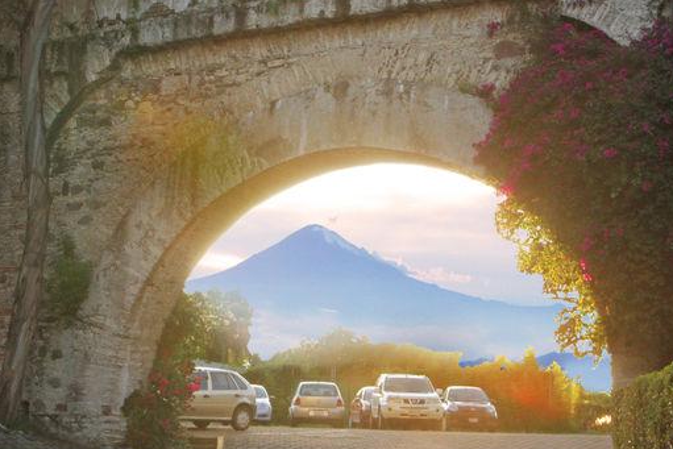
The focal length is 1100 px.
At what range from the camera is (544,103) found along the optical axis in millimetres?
10986

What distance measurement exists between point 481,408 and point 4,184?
1575cm

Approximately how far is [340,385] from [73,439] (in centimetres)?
2283

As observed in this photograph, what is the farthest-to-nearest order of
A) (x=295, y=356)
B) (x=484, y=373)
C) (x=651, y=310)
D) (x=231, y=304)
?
(x=231, y=304) > (x=295, y=356) > (x=484, y=373) > (x=651, y=310)

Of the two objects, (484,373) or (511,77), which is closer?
(511,77)

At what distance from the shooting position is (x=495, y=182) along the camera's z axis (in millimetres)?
11604

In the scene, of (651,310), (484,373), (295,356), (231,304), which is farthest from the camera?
(231,304)

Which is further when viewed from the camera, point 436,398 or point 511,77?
point 436,398

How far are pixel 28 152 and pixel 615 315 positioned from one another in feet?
24.8

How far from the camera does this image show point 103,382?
13.8 m

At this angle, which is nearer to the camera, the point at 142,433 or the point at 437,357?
the point at 142,433

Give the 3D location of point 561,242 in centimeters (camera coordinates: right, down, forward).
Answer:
(219, 18, 1073)

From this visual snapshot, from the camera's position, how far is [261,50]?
43.6 feet

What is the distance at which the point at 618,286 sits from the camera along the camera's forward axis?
10.1 meters

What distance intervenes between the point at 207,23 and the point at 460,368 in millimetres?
22919

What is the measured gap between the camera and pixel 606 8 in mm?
11318

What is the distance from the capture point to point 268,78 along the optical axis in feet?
43.3

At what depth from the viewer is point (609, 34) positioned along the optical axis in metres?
11.2

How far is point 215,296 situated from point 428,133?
116 ft

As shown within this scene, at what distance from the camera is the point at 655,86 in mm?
10182

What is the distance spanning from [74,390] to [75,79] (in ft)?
13.1

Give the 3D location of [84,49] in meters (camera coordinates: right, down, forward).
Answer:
(-3.26, -2.27, 14.37)

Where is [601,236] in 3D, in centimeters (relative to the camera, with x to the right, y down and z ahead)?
(244, 11, 1015)
